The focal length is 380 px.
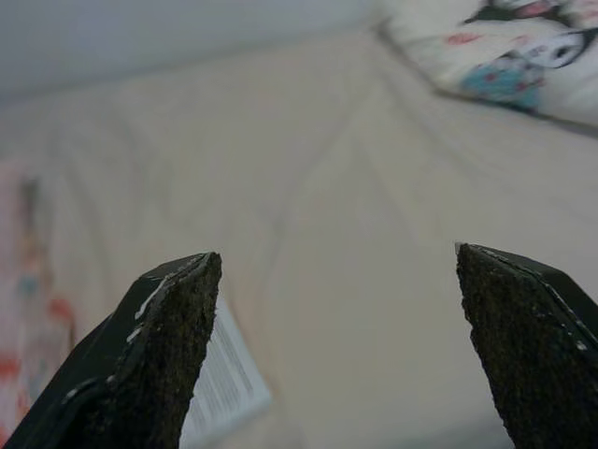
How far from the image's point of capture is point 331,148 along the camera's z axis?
25.37 inches

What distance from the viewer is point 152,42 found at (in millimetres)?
857

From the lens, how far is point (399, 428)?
371 mm

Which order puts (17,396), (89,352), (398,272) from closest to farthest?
(89,352) → (17,396) → (398,272)

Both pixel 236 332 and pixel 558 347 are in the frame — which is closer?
pixel 558 347

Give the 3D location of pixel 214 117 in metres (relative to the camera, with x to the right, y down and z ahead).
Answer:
(-0.175, -0.217, 0.769)

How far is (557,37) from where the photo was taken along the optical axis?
557 millimetres

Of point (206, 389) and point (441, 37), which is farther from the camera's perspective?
point (441, 37)

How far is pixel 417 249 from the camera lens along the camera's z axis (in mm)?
494

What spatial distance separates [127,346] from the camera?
0.202ft

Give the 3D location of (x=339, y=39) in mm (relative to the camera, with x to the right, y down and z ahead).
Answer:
(87, -425, 875)

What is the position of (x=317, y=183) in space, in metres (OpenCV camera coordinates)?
(0.024, -0.065, 0.593)

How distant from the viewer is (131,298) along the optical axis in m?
0.07

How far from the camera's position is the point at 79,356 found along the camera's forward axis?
62mm

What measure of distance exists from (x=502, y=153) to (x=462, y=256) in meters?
0.55

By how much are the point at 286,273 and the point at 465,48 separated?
1.704 ft

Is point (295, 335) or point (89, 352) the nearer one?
point (89, 352)

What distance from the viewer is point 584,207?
19.39 inches

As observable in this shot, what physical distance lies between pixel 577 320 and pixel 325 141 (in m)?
0.62

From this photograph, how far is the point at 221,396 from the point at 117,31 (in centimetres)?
79.8

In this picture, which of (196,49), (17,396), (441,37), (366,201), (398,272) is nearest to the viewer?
(17,396)

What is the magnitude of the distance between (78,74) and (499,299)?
1021mm
